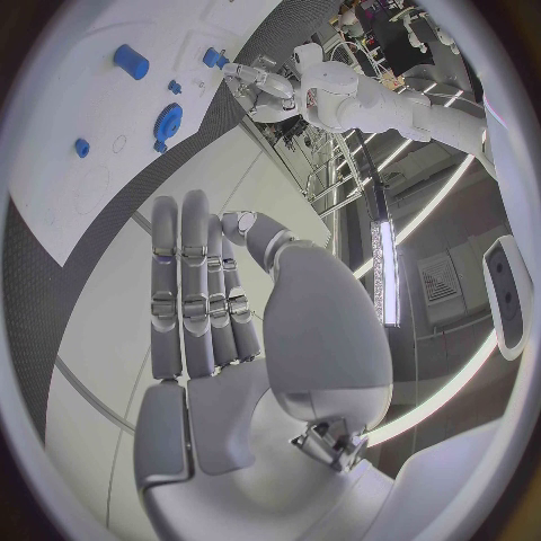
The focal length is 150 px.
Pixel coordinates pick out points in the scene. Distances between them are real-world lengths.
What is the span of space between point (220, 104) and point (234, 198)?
3.243ft

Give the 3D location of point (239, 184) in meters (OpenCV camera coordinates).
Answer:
(-0.242, -0.635, 1.299)

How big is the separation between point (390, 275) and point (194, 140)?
807 millimetres

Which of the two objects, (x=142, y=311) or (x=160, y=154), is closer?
(x=160, y=154)

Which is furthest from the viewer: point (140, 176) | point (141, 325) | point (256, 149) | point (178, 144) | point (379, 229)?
point (256, 149)

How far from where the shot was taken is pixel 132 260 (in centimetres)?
84.0

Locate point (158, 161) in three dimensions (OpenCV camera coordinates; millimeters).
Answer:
(-241, -195, 256)

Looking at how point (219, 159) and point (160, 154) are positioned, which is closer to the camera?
point (160, 154)

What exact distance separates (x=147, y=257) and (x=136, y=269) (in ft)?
0.354

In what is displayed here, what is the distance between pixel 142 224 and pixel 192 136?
850 mm

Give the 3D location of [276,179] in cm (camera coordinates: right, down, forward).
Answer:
(11.6, -78.2, 152.1)

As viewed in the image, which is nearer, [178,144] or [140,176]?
[140,176]

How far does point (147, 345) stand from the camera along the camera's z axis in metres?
0.955

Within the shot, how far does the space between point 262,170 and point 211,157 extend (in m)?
0.531

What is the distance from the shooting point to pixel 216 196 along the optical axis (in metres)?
1.176

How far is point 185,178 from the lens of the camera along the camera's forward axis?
3.295ft

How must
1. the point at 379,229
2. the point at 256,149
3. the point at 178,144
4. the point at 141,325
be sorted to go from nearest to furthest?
the point at 178,144
the point at 379,229
the point at 141,325
the point at 256,149

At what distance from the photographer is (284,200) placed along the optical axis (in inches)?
62.04

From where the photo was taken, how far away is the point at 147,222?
0.867 metres

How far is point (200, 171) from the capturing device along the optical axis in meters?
1.070

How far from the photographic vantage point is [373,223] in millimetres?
561

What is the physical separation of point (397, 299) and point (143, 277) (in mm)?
1504

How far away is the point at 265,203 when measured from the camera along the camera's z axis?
145.9cm
